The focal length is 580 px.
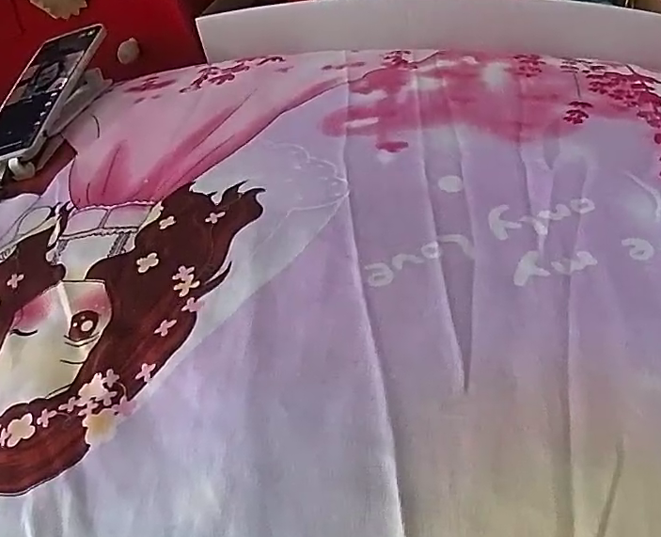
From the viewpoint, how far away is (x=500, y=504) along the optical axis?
175mm

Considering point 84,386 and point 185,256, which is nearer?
point 84,386

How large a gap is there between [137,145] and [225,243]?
0.15m

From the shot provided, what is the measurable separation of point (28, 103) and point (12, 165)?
7.0 cm

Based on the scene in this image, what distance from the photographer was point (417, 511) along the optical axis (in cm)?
17.8

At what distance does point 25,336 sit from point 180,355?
0.331ft

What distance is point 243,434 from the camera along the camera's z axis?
210 mm

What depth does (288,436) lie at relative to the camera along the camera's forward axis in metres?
0.21

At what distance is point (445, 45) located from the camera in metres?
0.46

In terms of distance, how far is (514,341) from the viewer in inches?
8.74

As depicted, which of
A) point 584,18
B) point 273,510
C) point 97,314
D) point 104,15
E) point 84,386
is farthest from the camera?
point 104,15

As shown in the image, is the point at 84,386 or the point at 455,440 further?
the point at 84,386

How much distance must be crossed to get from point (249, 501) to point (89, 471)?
0.07m

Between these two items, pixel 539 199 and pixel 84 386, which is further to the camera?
pixel 539 199

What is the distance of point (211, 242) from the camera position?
11.59 inches

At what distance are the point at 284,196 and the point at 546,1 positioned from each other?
0.934ft

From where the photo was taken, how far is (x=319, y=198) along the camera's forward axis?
305 millimetres

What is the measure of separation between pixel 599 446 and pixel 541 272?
3.50 inches

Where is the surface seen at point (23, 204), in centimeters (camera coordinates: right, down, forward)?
(-21.2, -5.7, 36.5)

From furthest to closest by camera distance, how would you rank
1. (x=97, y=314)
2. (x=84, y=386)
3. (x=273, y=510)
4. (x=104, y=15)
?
(x=104, y=15)
(x=97, y=314)
(x=84, y=386)
(x=273, y=510)

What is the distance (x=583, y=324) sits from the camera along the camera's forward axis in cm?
22.3

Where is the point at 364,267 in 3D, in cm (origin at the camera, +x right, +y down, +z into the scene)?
(1.5, 0.0, 26.3)

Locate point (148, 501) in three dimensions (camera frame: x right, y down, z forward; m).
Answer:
(-0.070, 0.083, 0.197)
